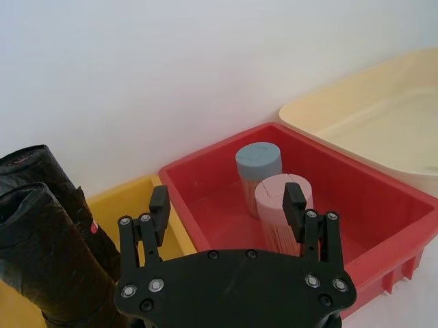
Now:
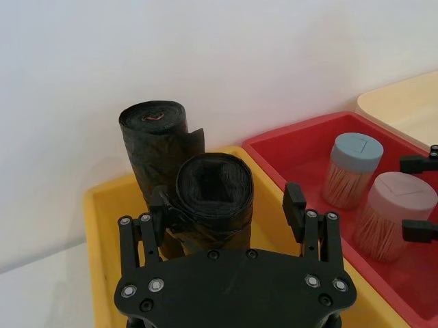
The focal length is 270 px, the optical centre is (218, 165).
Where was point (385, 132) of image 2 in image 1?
[298, 136]
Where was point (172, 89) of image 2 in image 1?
[68, 133]
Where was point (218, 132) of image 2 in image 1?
[132, 164]
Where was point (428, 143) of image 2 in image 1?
[370, 138]
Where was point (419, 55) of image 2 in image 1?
[340, 56]
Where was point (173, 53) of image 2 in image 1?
[58, 102]
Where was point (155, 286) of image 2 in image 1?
on the gripper
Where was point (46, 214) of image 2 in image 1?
out of view
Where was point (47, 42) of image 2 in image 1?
out of view
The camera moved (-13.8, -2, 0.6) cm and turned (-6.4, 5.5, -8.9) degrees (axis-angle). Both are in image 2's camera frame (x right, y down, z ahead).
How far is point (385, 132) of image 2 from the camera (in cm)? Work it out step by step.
Match in image 1: (298, 136)
Lens distortion: small
With the camera's turn undone = (298, 136) rotated by (6.4, -5.5, 8.9) degrees = (277, 117)
Shift in x = 277 - 385 = -108 px
Pixels from centre = 277 - 218 = 59 px
Depth = (focal length * move right - pixels from centre * move ahead) / shift = (270 * (-13.8) - 59 * 0.6) / (-108) = (-3726 - 35.4) / (-108) = -3761.4 / (-108) = 34.8 cm
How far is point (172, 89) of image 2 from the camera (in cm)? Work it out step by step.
Match in image 1: (68, 133)
Lens distortion: small
With the camera's turn undone = (68, 133) rotated by (6.4, -5.5, 8.9) degrees = (38, 72)
Shift in x = 38 - 172 = -134 px
Pixels from centre = 38 - 218 = -180 px
Depth = (focal length * move right - pixels from centre * move ahead) / shift = (270 * (-13.8) - (-180) * 0.6) / (-134) = (-3726 - (-108)) / (-134) = -3618 / (-134) = 27.0 cm
